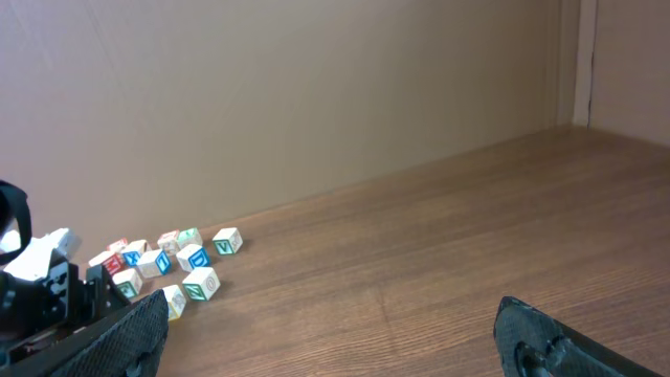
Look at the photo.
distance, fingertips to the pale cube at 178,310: 38.8 centimeters.
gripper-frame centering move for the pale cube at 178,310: 18.9 centimeters left, 23.8 centimeters down.
